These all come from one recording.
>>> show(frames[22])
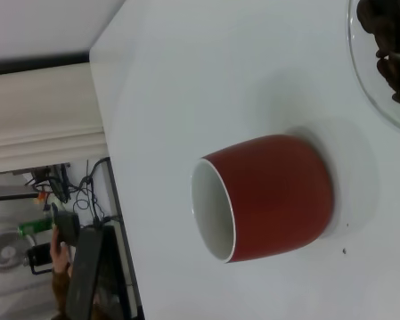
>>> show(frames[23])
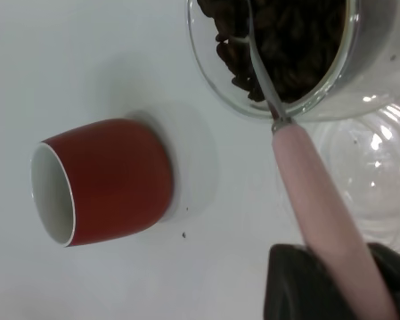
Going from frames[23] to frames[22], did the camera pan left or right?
left
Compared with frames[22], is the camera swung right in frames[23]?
yes
